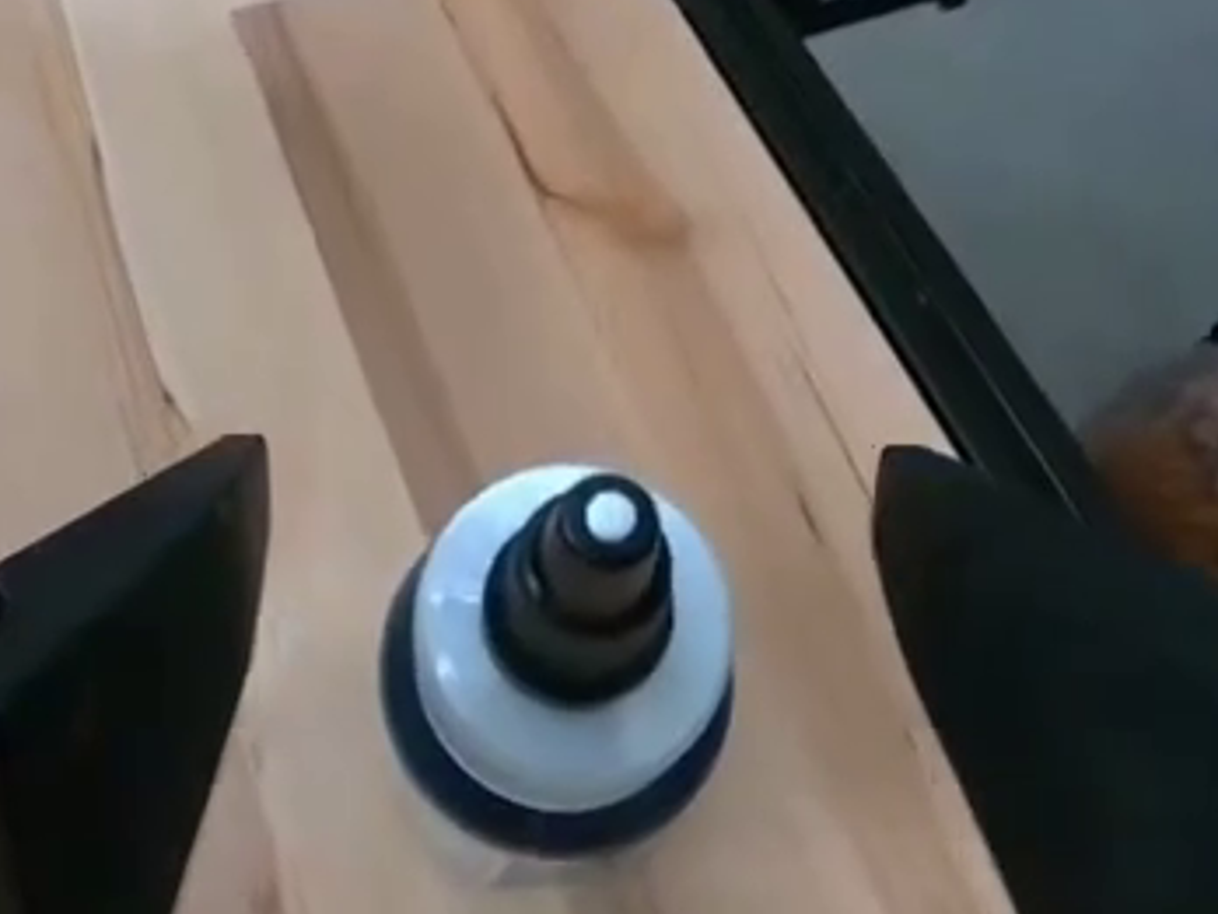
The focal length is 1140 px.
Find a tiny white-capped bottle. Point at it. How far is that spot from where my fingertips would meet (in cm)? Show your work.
Where the fingertips would meet: pixel (597, 501), depth ≈ 11.0 cm
Tiny white-capped bottle: pixel (558, 632), depth ≈ 8.4 cm
Forward = object depth - fingertip depth = 8.4 - 11.0 = -2.6 cm
Right of the fingertips ≈ -0.5 cm
Down from the fingertips ≈ 0.5 cm
Straight-line distance = √(forward² + right² + down²) = √((-2.6)² + (-0.5)² + 0.5²) = 2.7 cm
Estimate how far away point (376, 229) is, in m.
0.226
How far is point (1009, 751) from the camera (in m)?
0.085
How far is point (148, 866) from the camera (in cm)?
7.9
